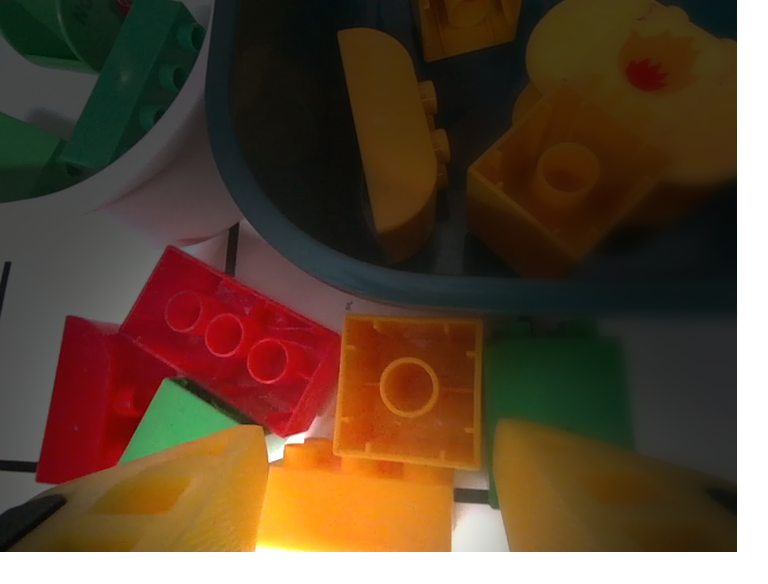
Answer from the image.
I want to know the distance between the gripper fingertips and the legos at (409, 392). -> 2.0 cm, roughly.
